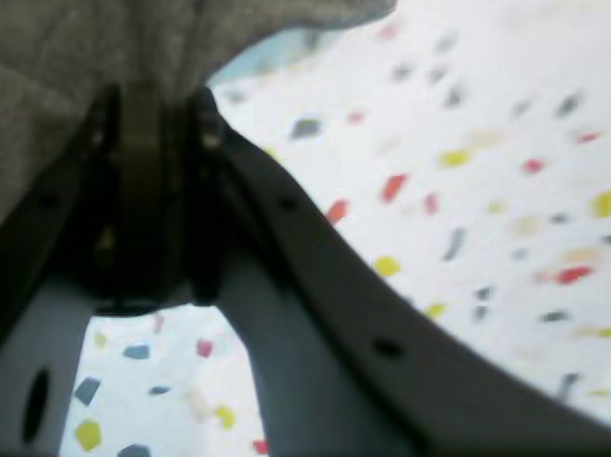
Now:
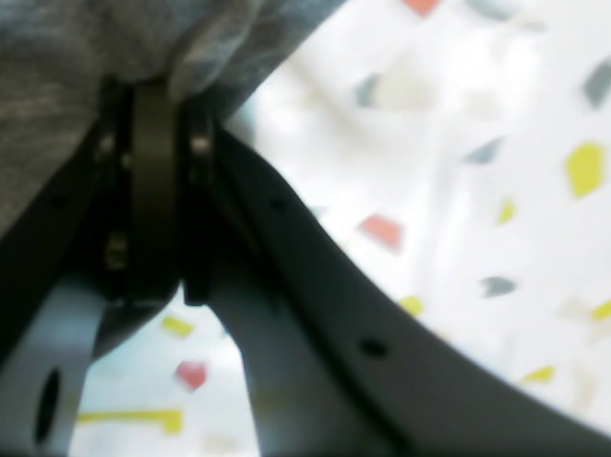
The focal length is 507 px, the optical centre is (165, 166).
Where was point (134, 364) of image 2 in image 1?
out of view
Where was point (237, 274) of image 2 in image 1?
on the gripper
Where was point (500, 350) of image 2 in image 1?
out of view
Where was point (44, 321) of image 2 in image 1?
on the gripper
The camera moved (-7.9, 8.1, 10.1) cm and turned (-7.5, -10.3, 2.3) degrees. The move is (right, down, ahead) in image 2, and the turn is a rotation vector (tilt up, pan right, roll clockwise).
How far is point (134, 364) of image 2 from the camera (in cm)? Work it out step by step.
Match in image 1: out of view, so can't triangulate
Depth ~ 13.6 cm
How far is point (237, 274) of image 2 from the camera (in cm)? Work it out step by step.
Match in image 1: it moves with the camera, so can't triangulate
Depth ~ 8.2 cm
